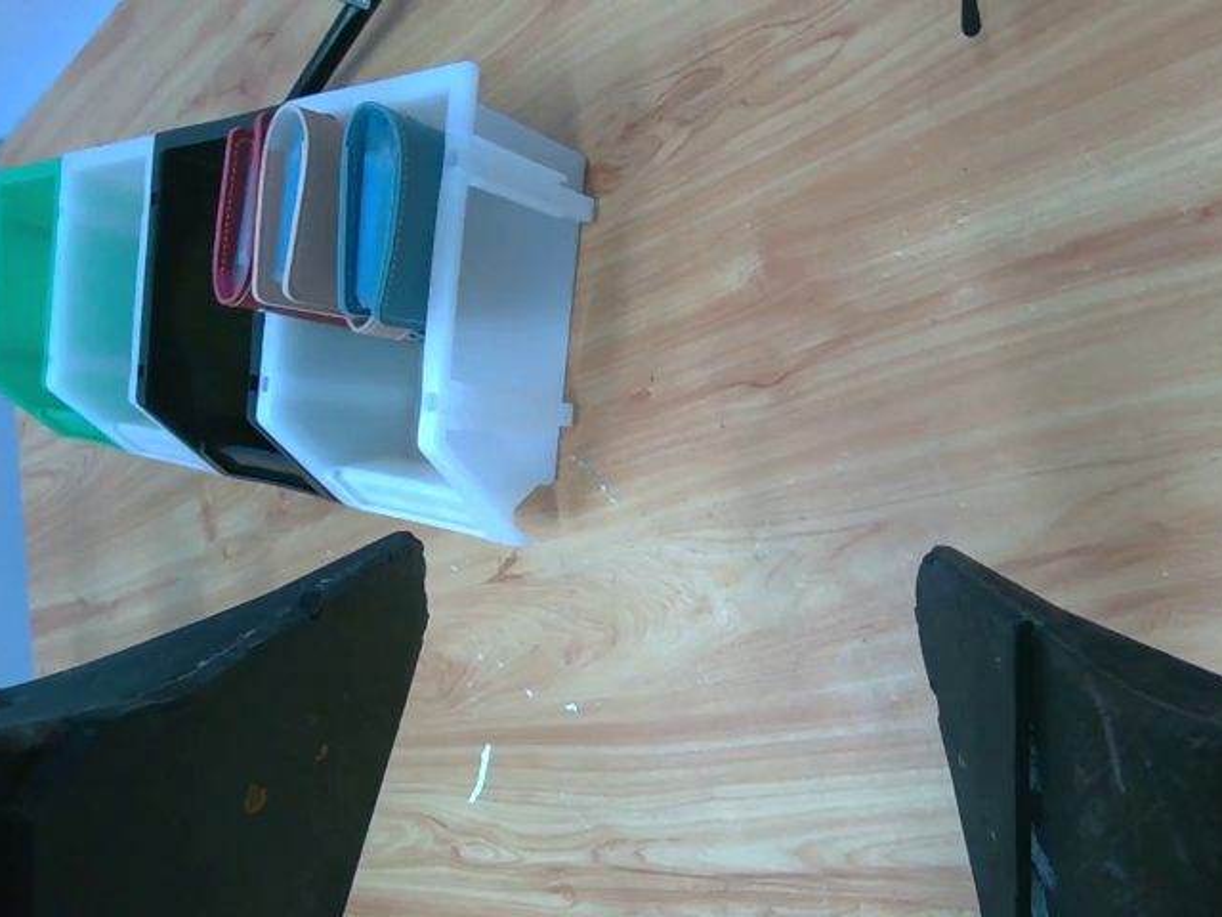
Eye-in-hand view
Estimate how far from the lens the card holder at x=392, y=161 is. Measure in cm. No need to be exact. In this image, the depth of the card holder at x=392, y=161 is roughly 28 centimetres.
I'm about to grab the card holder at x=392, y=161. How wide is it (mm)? For the card holder at x=392, y=161, the width is 33 millimetres.
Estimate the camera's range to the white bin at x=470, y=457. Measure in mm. In camera coordinates, the white bin at x=470, y=457 has a depth of 314 millimetres.
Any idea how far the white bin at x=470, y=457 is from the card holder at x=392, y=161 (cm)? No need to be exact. Measured in 3D, the distance from the white bin at x=470, y=457 to the card holder at x=392, y=161 is 11 centimetres.
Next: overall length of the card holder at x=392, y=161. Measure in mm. Physically, the card holder at x=392, y=161 is about 72 millimetres in length.
